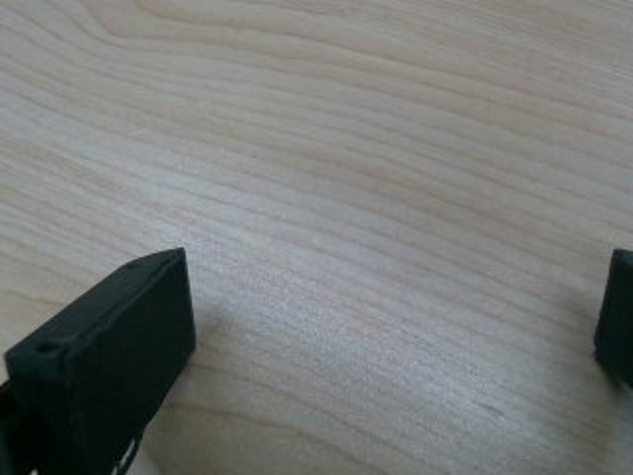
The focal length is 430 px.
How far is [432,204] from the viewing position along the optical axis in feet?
0.373

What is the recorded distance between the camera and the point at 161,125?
133 mm

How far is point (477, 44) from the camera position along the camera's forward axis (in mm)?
138

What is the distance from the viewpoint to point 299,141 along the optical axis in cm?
12.6

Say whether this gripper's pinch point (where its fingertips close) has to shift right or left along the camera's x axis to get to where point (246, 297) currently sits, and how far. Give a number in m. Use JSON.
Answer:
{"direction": "left", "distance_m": 0.036}

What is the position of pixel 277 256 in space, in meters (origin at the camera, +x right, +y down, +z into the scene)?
(-0.010, 0.005, 0.111)

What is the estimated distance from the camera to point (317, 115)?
0.130m

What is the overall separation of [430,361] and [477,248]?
0.104 feet

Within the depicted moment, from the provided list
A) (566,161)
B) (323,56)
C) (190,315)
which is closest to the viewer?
(190,315)

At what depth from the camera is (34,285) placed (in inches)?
4.48

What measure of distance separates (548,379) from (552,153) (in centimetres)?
6.4

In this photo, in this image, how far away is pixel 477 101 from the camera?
5.03 inches

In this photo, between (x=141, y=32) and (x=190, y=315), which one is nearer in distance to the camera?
(x=190, y=315)

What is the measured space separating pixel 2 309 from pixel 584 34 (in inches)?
7.46

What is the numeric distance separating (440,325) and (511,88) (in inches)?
3.16

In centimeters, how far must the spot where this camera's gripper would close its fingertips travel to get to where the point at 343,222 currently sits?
1.6

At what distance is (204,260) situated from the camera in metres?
0.113

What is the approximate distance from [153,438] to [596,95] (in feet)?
0.503

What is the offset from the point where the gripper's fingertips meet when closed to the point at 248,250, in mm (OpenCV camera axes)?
(-36, -3, 2)

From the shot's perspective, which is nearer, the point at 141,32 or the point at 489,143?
the point at 489,143

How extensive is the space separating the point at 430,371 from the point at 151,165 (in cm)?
9.4

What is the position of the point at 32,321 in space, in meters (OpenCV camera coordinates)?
(-0.069, 0.020, 0.110)

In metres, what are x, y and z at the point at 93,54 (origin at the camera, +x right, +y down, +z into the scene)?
(-0.073, -0.061, 0.149)

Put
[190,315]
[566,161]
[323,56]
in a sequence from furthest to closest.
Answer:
[323,56] > [566,161] > [190,315]

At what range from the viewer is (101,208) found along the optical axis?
12.2cm

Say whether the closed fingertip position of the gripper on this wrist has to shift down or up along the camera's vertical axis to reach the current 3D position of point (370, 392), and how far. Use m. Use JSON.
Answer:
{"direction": "down", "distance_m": 0.029}

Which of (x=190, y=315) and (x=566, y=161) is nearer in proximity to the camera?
(x=190, y=315)
